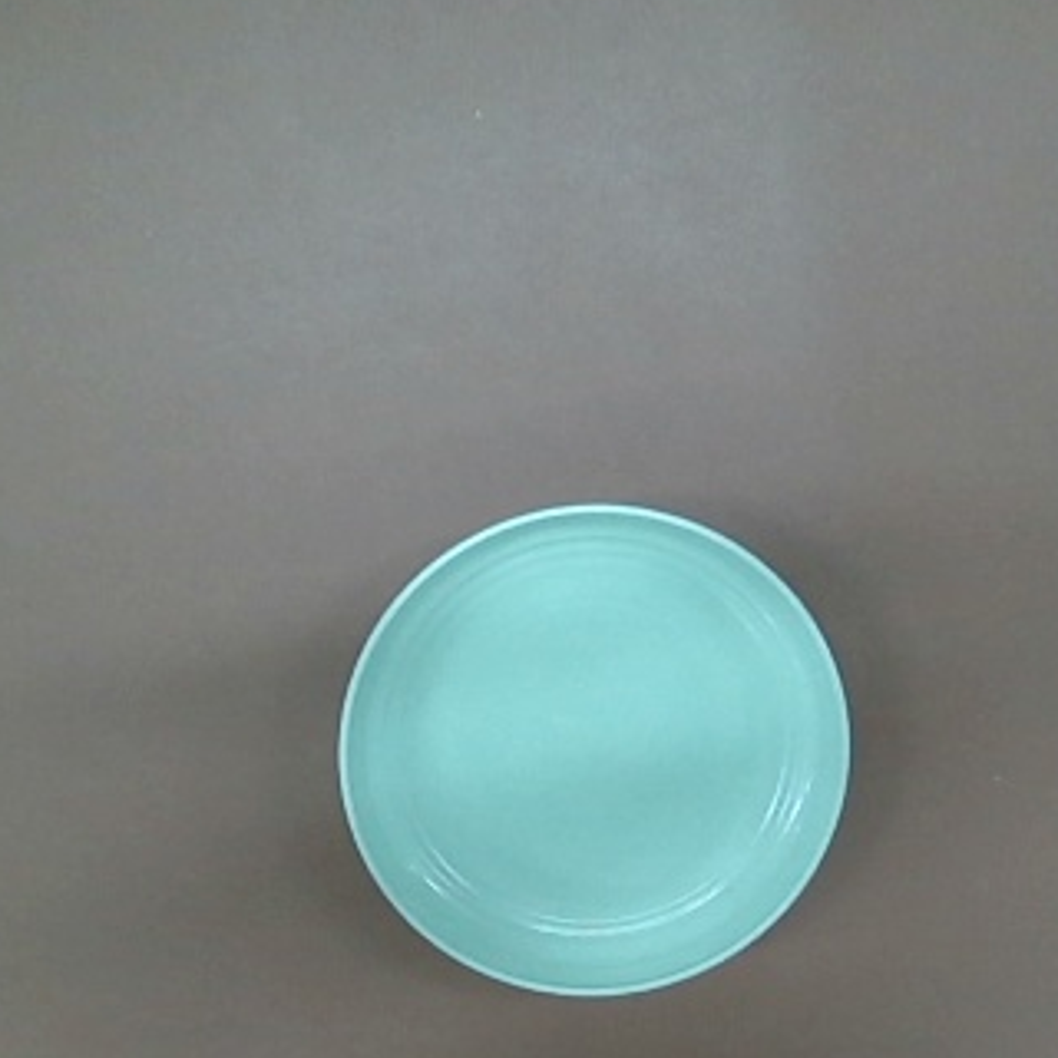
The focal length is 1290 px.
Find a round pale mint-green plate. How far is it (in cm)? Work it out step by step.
Location: (600, 735)
Endpoints: (342, 750), (848, 750)
Size in pixels = 848 − 342 = 506 px
Real size ≈ 19.6 cm
Distance = focal length × real size ÷ size in pixels = 1290 × 19.6 ÷ 506 = 50.0 cm
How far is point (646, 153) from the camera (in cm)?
47.1
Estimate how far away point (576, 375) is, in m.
0.489
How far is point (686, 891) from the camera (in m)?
0.530
